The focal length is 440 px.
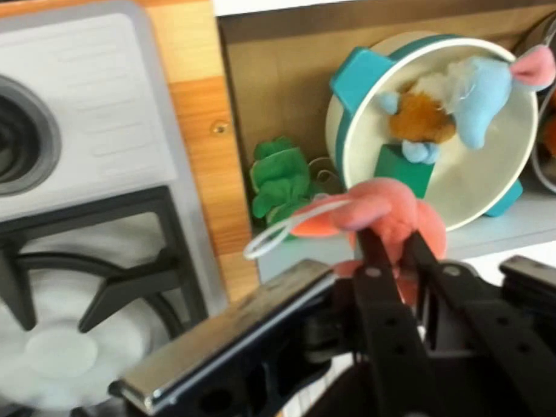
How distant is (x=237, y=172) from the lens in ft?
0.707

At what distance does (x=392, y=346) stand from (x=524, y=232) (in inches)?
9.61

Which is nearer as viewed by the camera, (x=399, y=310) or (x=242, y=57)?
(x=399, y=310)

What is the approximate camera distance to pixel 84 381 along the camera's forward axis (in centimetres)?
22.2

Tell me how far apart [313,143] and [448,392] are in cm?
23.9

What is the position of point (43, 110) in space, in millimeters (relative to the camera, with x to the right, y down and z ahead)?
(-90, -38, 181)

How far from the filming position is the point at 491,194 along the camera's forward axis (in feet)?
0.940

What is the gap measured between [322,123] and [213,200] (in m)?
0.116

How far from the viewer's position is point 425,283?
132mm

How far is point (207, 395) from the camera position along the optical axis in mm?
94

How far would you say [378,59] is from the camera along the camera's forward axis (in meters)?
0.230

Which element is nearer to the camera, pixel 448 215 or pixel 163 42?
pixel 163 42

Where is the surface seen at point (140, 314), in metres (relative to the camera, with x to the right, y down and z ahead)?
(-0.063, 0.049, 0.212)

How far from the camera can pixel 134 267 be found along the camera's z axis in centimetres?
20.3

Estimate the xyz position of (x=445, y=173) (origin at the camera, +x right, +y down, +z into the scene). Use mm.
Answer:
(121, -25, 312)

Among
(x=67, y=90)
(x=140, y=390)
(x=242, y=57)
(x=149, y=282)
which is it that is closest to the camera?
(x=140, y=390)

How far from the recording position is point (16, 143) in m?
0.181

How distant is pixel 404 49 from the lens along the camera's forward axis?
244mm

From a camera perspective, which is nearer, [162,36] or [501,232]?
[162,36]

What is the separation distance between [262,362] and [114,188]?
4.74 inches

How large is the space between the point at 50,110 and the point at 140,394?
136 millimetres

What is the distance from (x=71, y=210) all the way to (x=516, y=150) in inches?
10.13

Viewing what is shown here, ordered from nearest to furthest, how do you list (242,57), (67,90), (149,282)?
1. (67,90)
2. (149,282)
3. (242,57)
